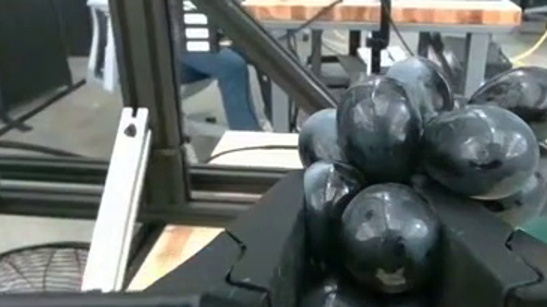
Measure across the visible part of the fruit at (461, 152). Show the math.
True size ≈ 2.1 cm
Edges: (421, 152), (537, 152)
Size in pixels = 537 - 421 = 116 px
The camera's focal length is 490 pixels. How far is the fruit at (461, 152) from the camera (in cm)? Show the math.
Distance = focal length · true size / size in pixels = 490 · 2.1 / 116 = 8.9 cm
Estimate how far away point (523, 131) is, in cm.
9.1
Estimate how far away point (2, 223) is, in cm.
182.2
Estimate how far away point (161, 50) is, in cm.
35.9
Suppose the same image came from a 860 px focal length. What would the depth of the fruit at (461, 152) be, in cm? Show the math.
Distance = focal length · true size / size in pixels = 860 · 2.1 / 116 = 15.6 cm
